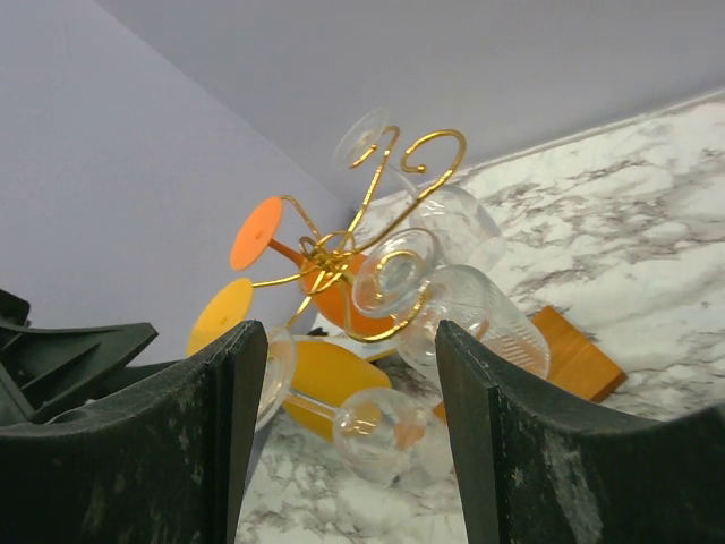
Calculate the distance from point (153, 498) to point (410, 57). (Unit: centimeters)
My estimate is 68.7 cm.
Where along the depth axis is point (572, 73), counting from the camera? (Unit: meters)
0.596 m.
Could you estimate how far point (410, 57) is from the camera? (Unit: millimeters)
Point (410, 57) sits about 650 mm away.
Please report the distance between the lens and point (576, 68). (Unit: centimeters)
Depth: 59.0 cm.
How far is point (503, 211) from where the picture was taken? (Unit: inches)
27.3 in or so.
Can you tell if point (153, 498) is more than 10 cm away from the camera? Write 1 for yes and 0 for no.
0
